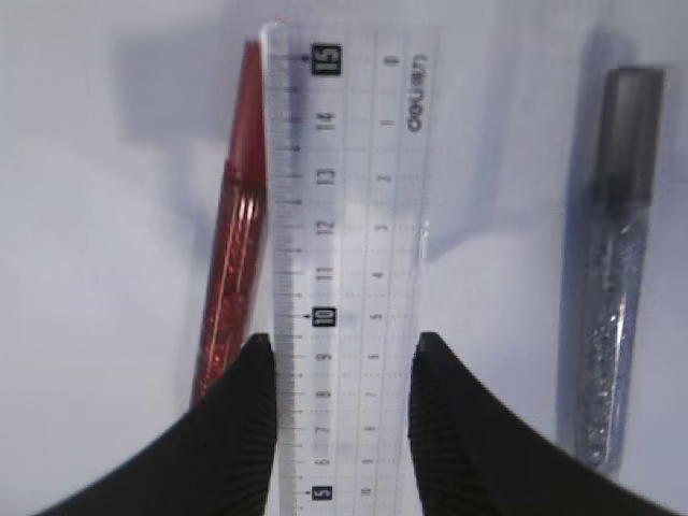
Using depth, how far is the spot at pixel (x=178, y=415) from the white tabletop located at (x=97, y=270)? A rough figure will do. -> 60mm
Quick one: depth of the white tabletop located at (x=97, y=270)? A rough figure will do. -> 168mm
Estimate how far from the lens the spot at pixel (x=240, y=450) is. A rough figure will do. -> 80mm
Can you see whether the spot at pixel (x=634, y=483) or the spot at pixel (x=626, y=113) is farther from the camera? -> the spot at pixel (x=634, y=483)
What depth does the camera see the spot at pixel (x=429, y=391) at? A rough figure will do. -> 96mm
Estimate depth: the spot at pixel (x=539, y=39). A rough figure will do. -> 133mm
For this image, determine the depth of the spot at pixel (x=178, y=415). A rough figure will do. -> 188mm
